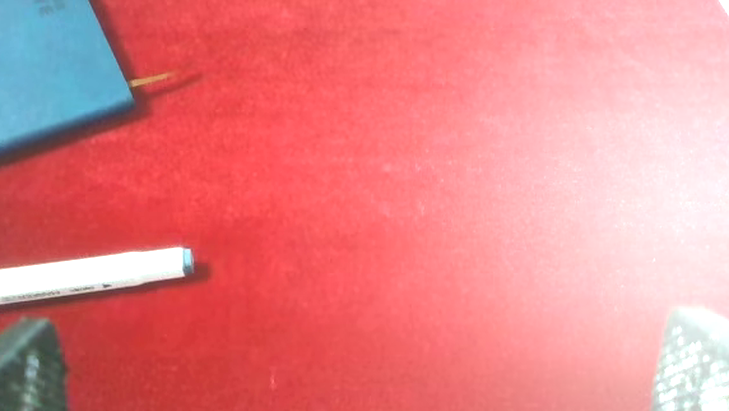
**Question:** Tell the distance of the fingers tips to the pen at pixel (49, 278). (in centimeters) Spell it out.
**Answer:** Thirty-two centimetres.

